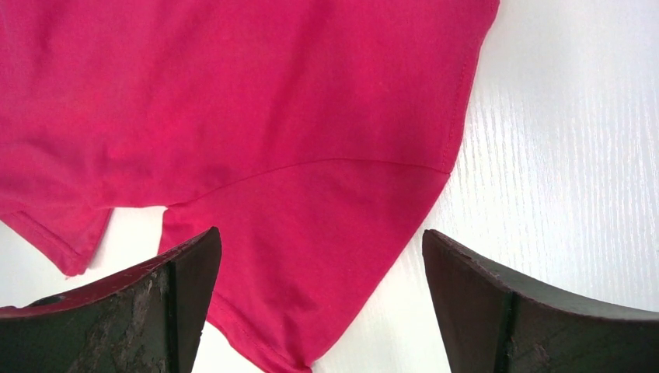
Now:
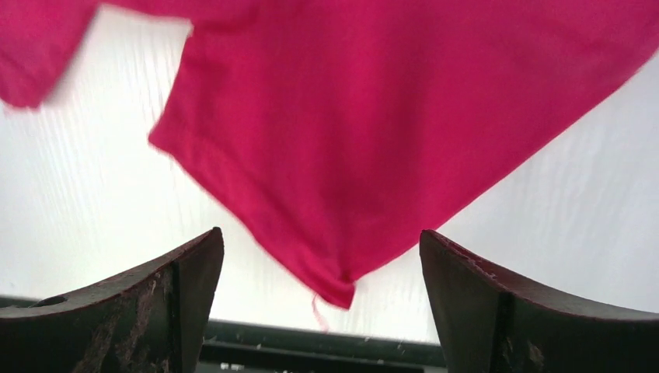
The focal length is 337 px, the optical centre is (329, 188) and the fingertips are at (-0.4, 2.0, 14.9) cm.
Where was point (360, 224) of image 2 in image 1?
[300, 319]
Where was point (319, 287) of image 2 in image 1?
out of view
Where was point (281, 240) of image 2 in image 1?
[245, 342]
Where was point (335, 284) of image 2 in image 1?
[293, 371]
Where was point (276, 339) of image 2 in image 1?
out of view
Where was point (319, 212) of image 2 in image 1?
[267, 315]
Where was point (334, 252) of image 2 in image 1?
[284, 346]
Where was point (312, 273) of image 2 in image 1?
[273, 365]
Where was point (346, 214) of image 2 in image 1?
[288, 314]
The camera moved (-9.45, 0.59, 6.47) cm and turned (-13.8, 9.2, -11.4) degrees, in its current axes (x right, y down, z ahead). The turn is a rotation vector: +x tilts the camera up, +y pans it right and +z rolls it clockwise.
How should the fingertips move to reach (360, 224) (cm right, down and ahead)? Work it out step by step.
In image 1: (300, 319)
Lens distortion: small
Corrected for the turn = (300, 319) rotated by (13.8, -9.2, 11.4) degrees = (231, 222)
Parallax in x = 231 - 360 = -129 px
Pixels from centre = 231 - 329 = -98 px
Depth = (focal length × move right - pixels from centre × move ahead) / parallax = (337 × (-9.45) - (-98) × 6.47) / (-129) = (-3184.65 - (-634.06)) / (-129) = -2550.59 / (-129) = 19.8 cm
Right of the camera = (x - centre x) × depth / focal length = (360 - 329) × 19.8 / 337 = 1.8 cm
Down from the camera = (y - centre y) × depth / focal length = (224 - 188) × 19.8 / 337 = 2.1 cm
Offset = (right, down, depth) - fingertips = (1.8, 2.1, 19.8) - (-0.4, 2.0, 14.9) = (2.2, 0.1, 4.9) cm
Would the fingertips close on that exact spot? no
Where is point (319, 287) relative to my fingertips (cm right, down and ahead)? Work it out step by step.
In image 1: out of view, so can't triangulate
Depth ≈ 20.8 cm
Right of the camera = (x - centre x) × depth / focal length = (319 - 329) × 20.8 / 337 = -0.6 cm
Down from the camera = (y - centre y) × depth / focal length = (287 - 188) × 20.8 / 337 = 6.1 cm
Offset = (right, down, depth) - fingertips = (-0.6, 6.1, 20.8) - (-0.4, 2.0, 14.9) = (-0.2, 4.1, 5.9) cm
Would the fingertips close on that exact spot? no
